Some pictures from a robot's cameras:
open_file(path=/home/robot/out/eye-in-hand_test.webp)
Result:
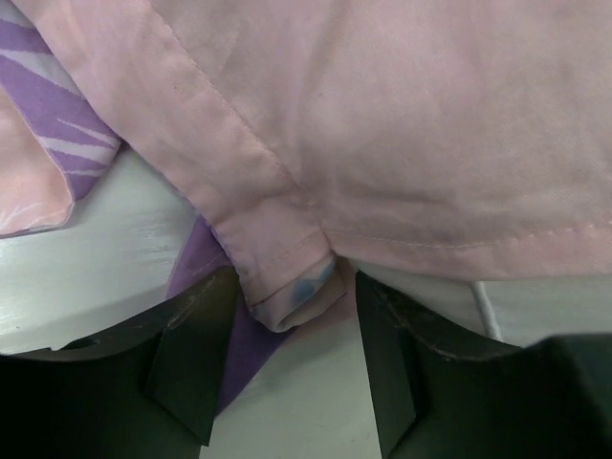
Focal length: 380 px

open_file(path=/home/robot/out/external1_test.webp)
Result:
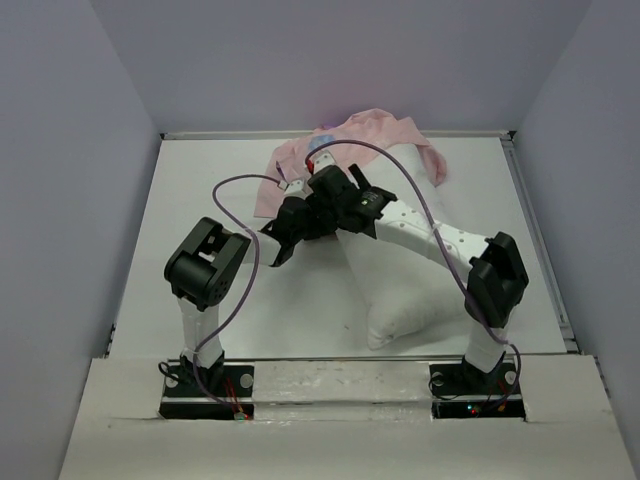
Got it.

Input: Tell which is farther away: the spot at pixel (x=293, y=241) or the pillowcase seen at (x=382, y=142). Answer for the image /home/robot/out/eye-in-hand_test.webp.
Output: The spot at pixel (x=293, y=241)
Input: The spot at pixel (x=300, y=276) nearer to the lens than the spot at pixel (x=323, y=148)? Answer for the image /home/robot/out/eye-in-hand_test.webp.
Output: No
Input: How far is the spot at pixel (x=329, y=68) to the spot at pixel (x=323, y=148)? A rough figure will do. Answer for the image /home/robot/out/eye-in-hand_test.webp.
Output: 2 cm
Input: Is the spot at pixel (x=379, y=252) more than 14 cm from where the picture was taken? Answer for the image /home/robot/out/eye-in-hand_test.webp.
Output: No
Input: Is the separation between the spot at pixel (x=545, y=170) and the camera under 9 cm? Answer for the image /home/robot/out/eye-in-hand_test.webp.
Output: Yes
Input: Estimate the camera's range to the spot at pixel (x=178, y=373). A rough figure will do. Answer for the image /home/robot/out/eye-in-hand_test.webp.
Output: 9 cm
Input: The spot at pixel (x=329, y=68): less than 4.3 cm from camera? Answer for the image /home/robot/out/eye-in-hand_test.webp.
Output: No
